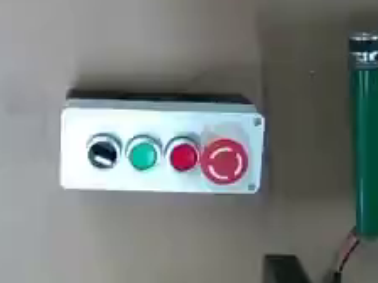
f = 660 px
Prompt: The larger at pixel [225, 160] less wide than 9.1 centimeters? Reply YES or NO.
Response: YES

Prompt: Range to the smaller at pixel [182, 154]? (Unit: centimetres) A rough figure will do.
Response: 54

